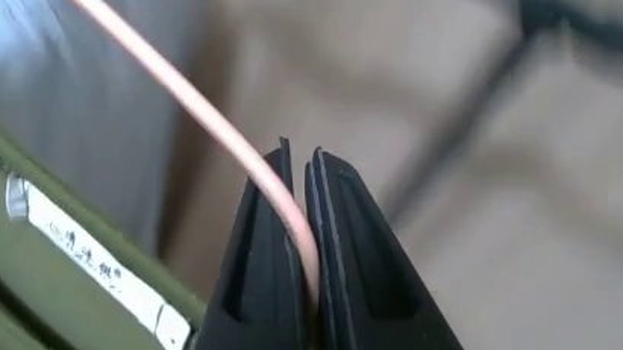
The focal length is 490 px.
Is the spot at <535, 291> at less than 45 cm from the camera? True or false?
false
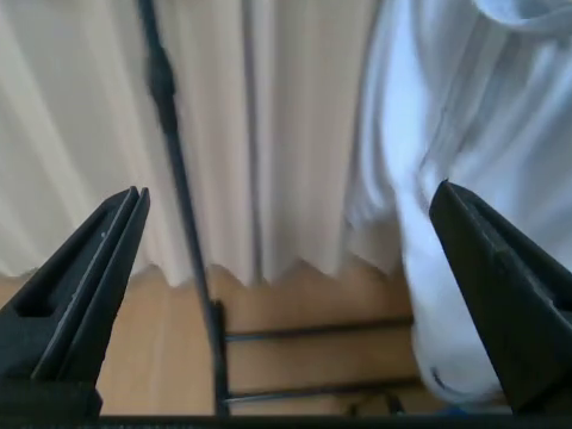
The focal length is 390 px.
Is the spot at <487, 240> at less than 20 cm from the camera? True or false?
true
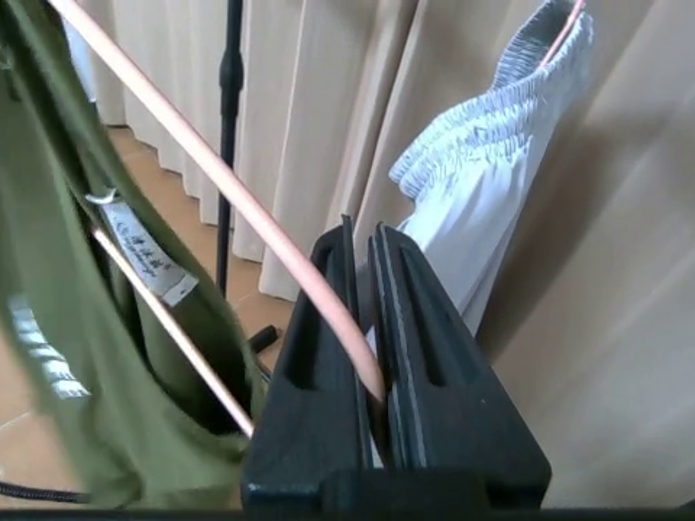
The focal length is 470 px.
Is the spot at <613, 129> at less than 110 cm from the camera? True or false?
true
